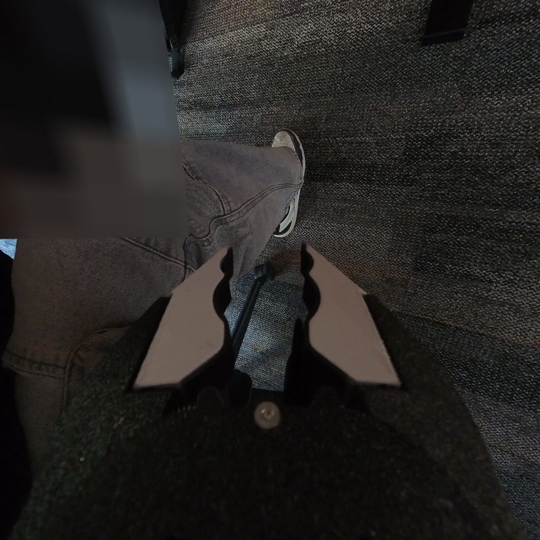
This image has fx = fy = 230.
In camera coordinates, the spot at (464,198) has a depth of 51 centimeters.
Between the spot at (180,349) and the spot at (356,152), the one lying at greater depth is the spot at (356,152).
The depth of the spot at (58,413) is 15 centimeters.
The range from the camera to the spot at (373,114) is 57 centimeters.
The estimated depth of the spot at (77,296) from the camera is 16 centimeters.
